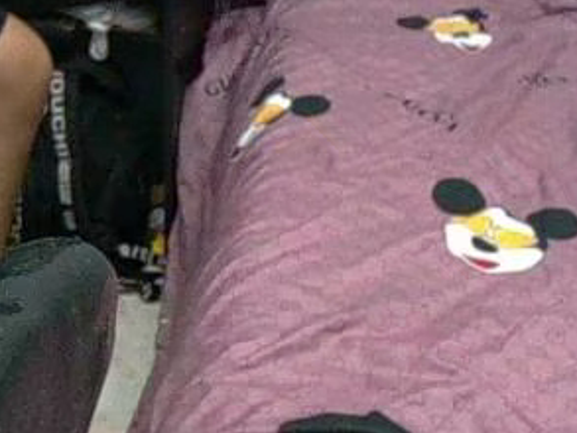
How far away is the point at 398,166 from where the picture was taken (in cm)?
81.0

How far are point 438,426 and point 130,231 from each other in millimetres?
797

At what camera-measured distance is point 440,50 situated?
1.06 m

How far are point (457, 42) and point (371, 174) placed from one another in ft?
1.25

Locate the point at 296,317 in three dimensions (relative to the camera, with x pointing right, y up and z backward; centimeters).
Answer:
(0.6, -7.9, -61.6)

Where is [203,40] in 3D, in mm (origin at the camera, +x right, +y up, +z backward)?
(-138, 287, -1327)

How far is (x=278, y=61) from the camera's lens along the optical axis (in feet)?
3.34

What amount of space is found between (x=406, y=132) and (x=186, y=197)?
0.46 meters

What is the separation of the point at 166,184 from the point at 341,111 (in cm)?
43.5

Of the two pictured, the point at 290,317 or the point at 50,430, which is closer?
the point at 50,430

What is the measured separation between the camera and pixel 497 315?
2.050 ft

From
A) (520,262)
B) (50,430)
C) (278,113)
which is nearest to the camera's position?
(50,430)

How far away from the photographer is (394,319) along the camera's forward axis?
0.61 metres

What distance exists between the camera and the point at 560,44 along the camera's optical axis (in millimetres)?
1122

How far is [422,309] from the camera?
0.62m

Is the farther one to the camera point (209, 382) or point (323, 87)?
point (323, 87)

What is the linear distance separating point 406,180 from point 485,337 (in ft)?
0.75

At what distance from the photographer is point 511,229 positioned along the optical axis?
732 mm

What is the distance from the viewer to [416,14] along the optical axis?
1.16m

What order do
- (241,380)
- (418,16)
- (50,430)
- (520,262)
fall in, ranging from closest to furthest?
(50,430) < (241,380) < (520,262) < (418,16)

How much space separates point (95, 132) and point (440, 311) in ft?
2.35

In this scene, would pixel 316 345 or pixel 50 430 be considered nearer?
pixel 50 430

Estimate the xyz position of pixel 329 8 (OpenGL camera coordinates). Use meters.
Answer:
(0.059, 0.296, -1.155)
